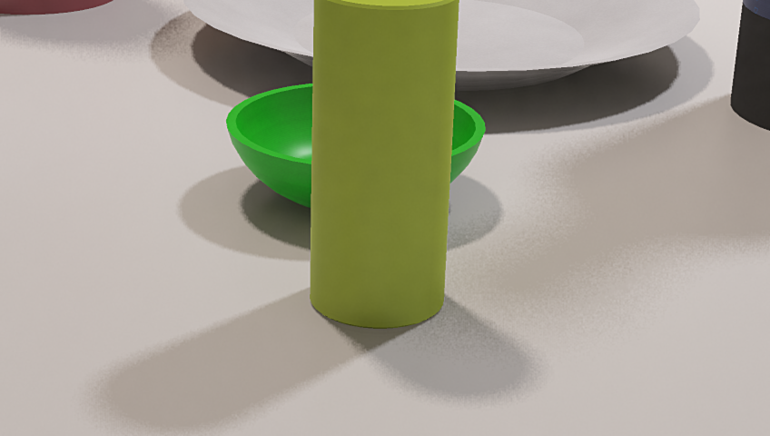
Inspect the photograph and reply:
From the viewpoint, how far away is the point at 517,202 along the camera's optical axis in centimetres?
48.9

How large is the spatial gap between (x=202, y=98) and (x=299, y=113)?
7.5 cm

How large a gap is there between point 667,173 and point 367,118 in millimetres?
168

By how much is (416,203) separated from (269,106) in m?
0.125

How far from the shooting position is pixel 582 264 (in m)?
0.446

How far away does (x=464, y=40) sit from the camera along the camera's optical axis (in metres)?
0.642

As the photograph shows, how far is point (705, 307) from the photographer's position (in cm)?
42.2

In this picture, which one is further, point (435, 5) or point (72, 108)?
point (72, 108)

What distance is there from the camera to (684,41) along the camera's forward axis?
0.666m

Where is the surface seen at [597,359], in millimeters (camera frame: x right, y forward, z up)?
(54, 392, -36)

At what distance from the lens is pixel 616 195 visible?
496mm

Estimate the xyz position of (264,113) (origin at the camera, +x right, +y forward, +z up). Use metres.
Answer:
(-0.039, 0.501, 0.034)

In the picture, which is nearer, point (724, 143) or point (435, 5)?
point (435, 5)

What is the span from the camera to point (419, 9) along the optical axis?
1.219 ft

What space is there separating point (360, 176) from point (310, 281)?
0.041 meters

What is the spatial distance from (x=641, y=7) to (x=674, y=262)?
0.235 m

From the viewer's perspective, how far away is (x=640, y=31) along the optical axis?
63.0 cm

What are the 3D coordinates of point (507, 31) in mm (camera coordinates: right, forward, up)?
(52, 657, 80)

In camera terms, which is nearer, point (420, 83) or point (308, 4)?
point (420, 83)

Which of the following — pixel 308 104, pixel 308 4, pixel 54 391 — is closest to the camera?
pixel 54 391

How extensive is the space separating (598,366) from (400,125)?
0.079 metres

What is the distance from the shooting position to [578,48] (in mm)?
636

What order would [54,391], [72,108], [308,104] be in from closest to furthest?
[54,391] → [308,104] → [72,108]
